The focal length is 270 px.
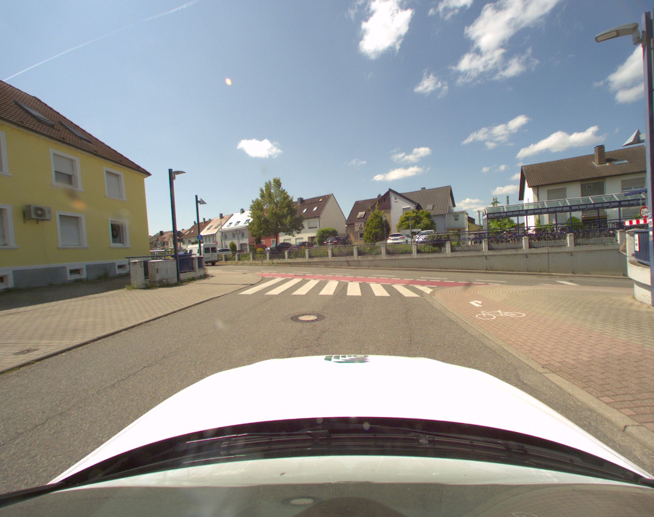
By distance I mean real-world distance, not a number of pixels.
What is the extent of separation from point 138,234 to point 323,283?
14.9 m

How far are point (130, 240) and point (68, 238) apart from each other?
3.94 metres

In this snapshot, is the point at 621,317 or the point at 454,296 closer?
the point at 621,317

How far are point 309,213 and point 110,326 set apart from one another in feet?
161

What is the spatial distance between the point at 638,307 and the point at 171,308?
1066 centimetres

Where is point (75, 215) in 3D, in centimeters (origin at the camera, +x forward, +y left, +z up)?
(1509, 1321, 226)

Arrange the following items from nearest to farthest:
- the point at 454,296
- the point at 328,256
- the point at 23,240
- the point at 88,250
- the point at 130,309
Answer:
the point at 130,309 < the point at 454,296 < the point at 23,240 < the point at 88,250 < the point at 328,256

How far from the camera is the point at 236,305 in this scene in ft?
26.1

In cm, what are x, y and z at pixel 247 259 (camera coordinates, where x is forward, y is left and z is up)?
(3271, 934, -5)

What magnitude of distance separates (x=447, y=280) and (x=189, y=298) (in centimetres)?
1177

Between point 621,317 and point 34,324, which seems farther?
point 34,324

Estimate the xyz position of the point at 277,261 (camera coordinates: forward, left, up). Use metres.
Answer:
(28.36, 5.03, -0.26)

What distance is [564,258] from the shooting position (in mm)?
17343

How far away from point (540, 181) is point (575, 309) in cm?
3578

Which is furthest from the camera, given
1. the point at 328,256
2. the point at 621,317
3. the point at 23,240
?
the point at 328,256

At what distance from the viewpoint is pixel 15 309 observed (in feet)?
25.8

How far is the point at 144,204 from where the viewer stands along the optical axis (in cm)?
2033

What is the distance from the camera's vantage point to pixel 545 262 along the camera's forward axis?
17.8m

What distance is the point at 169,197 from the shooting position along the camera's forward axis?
44.8 feet

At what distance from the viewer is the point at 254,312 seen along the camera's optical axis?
701 centimetres

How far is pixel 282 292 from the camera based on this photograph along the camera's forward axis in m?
10.3

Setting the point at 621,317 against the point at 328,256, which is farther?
the point at 328,256

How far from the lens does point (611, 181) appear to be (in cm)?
2857
